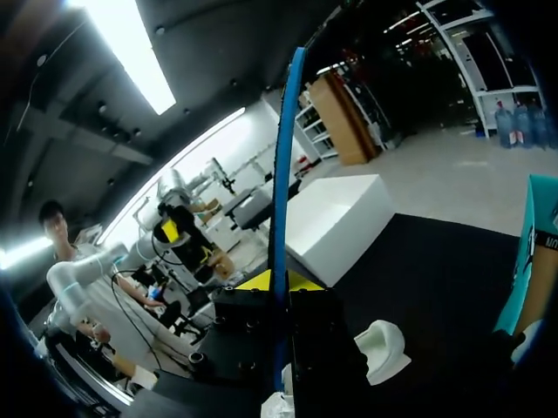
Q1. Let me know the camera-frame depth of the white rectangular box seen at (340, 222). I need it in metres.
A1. 0.413

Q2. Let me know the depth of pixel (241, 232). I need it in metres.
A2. 4.003

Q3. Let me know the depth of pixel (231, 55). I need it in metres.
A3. 2.850

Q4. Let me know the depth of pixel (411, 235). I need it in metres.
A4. 0.384

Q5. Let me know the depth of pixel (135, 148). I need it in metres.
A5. 2.946

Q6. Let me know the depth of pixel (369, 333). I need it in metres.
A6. 0.195

